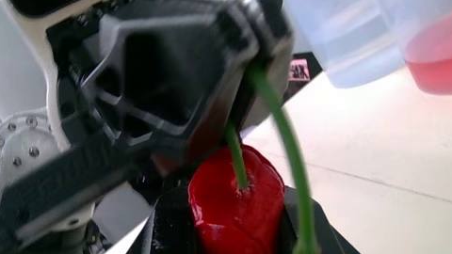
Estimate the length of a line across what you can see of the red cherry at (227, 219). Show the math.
Real size ≈ 1.6 cm
Edges: (194, 219), (280, 219)
Size in the image = 280 − 194 = 86 px
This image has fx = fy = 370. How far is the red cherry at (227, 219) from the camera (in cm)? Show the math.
Depth = focal length × real size ÷ size in the image = 370 × 1.6 ÷ 86 = 6.9 cm
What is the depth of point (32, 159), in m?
0.20
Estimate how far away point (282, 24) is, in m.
0.06
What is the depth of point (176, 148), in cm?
7.4
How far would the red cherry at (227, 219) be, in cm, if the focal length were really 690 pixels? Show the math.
Depth = focal length × real size ÷ size in the image = 690 × 1.6 ÷ 86 = 12.8 cm
